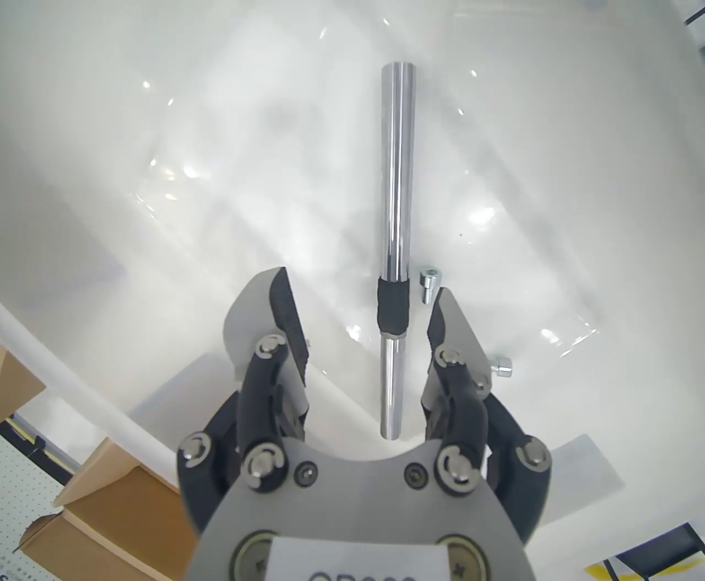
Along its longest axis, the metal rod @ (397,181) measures 0.221 m.
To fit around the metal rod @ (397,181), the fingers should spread 0.015 m.
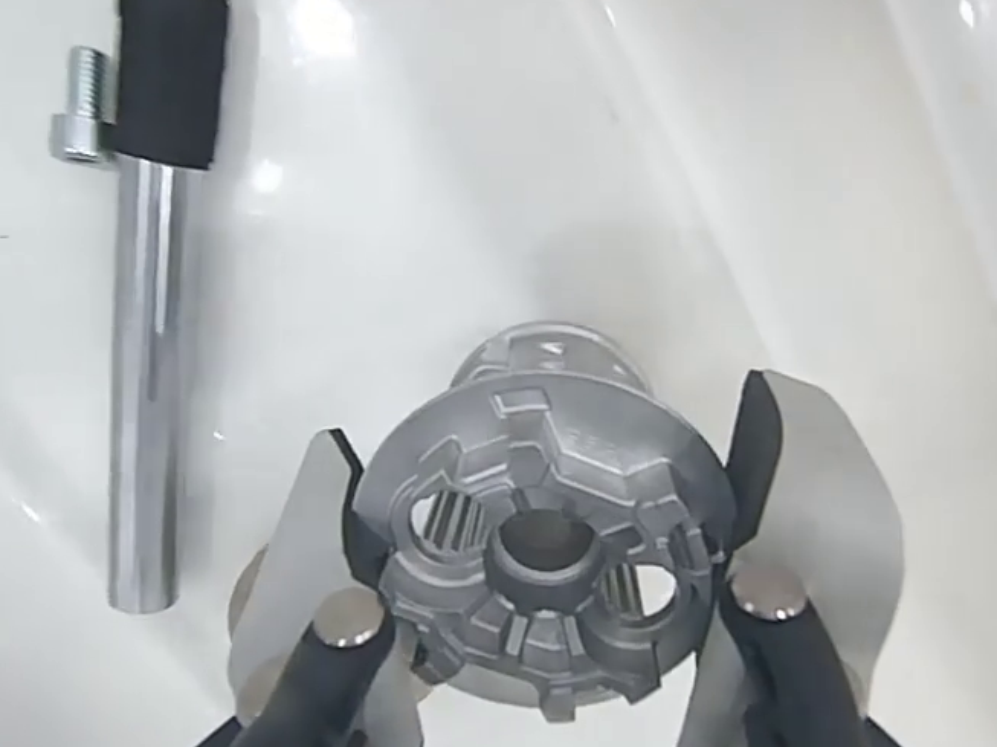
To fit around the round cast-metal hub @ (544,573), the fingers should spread 0.053 m.
